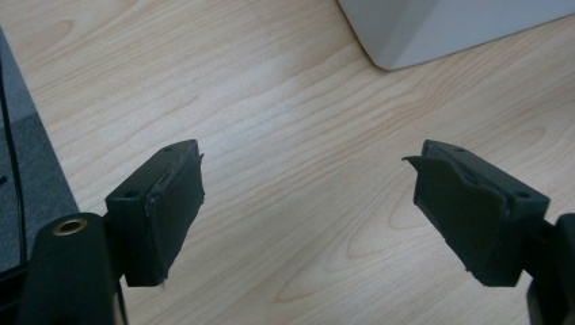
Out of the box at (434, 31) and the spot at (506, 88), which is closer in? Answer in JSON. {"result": "box at (434, 31)"}
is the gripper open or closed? it's open, with a wide gap between the fingers.
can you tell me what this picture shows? two dark gripper fingers over a light wood-grain surface, with part of a smooth pale grey object at the top right and some grey flooring along the left edge.
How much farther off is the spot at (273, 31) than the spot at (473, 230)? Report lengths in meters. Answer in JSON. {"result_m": 0.131}
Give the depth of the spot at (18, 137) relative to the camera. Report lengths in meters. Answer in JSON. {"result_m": 0.839}
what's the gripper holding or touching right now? nothing at all
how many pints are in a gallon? eight pints
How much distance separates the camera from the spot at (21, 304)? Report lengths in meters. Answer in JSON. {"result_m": 0.050}
